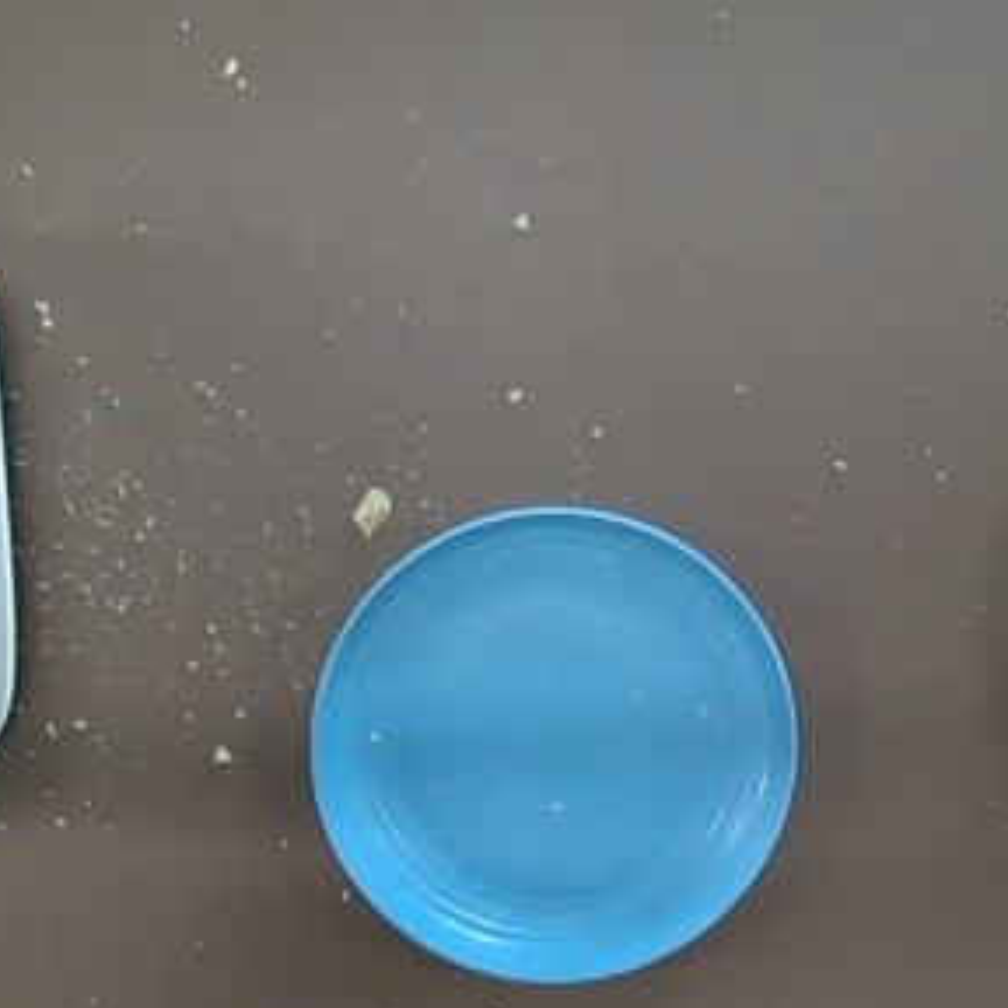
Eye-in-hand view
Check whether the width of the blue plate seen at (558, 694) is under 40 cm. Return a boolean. true
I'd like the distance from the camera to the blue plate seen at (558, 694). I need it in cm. Its depth is about 56.7 cm.
